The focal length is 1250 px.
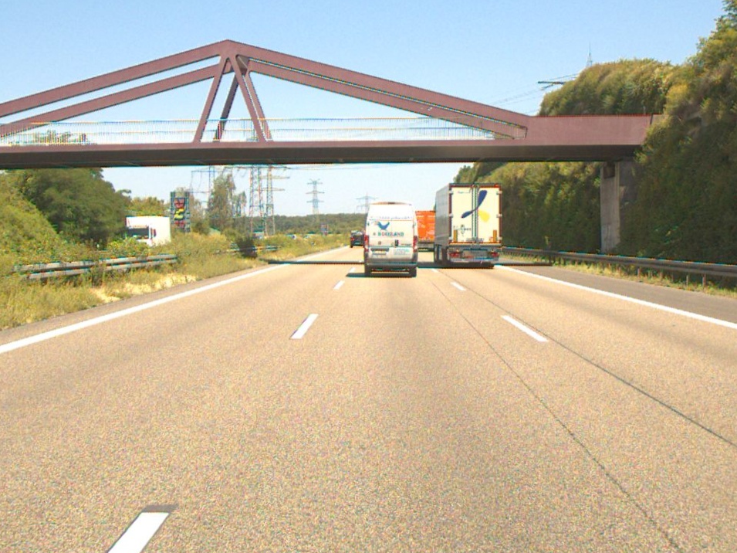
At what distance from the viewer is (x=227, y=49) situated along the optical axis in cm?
6662

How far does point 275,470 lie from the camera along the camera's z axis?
27.2ft

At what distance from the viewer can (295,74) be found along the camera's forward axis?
7327cm

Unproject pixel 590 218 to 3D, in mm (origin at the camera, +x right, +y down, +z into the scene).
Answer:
(14239, -3524, 79493)

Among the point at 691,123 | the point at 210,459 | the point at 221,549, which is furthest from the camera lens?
the point at 691,123

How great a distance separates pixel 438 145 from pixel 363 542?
60.9m

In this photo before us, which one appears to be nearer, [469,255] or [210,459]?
[210,459]

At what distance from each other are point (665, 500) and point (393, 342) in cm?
1082

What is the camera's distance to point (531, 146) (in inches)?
2634

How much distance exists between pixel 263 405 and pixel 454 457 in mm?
3234

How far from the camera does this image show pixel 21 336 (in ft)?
62.9

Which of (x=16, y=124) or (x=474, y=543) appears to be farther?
(x=16, y=124)

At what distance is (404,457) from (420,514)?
1.79 m

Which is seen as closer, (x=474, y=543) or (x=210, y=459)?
(x=474, y=543)

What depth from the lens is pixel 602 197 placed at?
7253cm

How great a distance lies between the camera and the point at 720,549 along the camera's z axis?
6210mm

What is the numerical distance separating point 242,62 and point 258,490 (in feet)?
211

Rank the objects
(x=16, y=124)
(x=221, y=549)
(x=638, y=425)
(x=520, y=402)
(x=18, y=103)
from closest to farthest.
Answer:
(x=221, y=549) → (x=638, y=425) → (x=520, y=402) → (x=18, y=103) → (x=16, y=124)

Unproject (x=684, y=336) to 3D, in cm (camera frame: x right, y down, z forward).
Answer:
(493, 89, 1936)

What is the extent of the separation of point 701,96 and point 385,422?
1872 inches

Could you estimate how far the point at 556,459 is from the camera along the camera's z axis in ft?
28.6

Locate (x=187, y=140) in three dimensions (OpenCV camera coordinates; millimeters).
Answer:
(-9738, -6920, 66906)

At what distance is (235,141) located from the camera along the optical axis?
66.7m
